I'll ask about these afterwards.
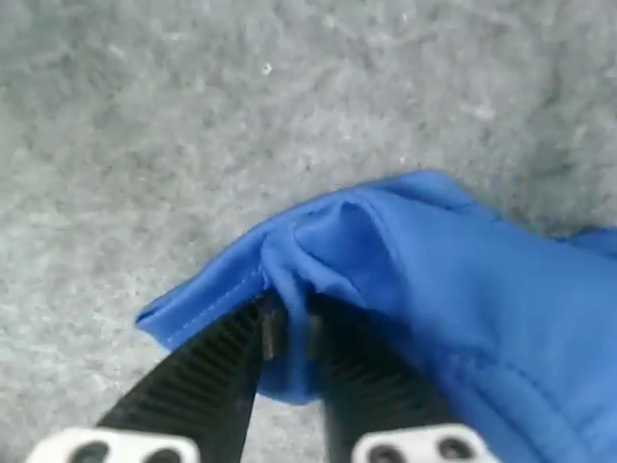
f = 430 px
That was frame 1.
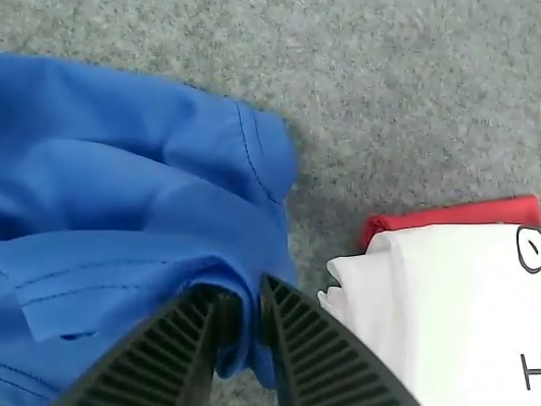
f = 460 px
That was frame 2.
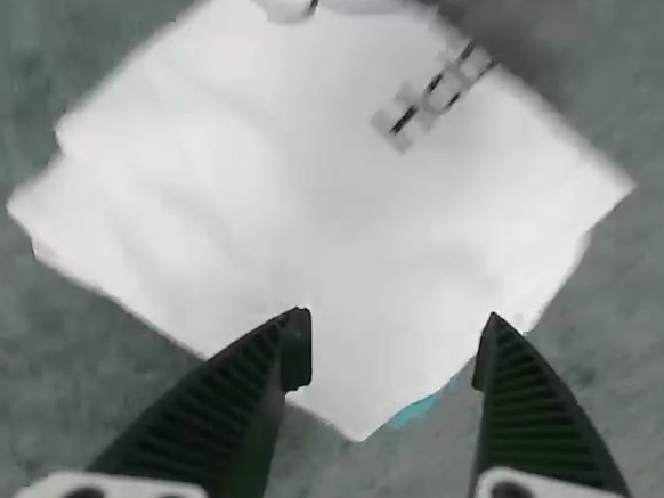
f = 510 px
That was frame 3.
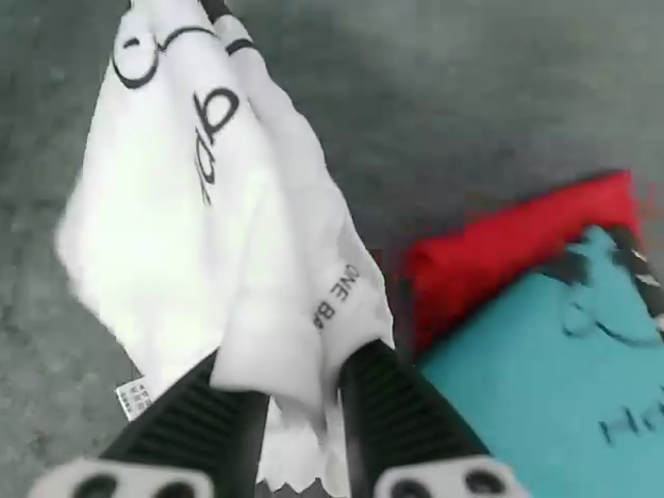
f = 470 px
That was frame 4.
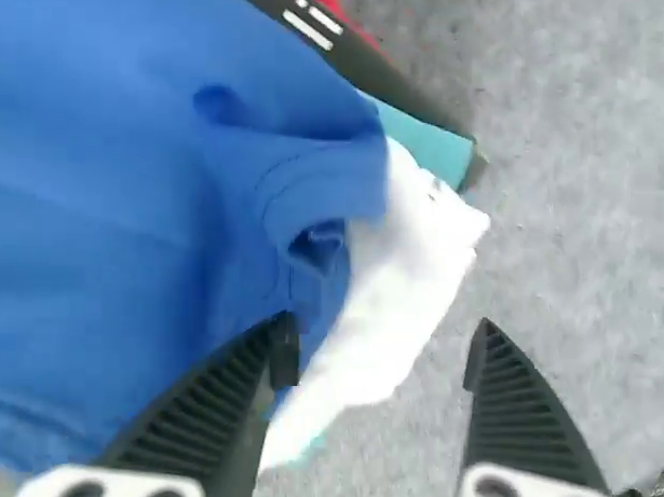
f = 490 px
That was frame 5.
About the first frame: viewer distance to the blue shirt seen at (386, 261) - 11 centimeters
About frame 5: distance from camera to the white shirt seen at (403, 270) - 14 centimeters
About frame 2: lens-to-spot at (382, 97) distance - 32 centimeters
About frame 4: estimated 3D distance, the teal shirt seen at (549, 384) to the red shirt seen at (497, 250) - 7 centimeters
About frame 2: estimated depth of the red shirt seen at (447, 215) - 30 centimeters
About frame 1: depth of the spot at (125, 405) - 8 centimeters
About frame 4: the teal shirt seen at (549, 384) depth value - 21 centimeters
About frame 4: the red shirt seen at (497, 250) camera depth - 25 centimeters
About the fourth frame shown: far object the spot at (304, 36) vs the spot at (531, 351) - The spot at (304, 36)
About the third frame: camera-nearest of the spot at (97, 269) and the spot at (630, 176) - The spot at (97, 269)
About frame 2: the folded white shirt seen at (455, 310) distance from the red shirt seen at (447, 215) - 8 centimeters
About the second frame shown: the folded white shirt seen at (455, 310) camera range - 23 centimeters
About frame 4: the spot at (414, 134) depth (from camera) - 26 centimeters
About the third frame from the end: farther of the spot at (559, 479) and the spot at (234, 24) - The spot at (234, 24)
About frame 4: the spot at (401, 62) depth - 26 centimeters
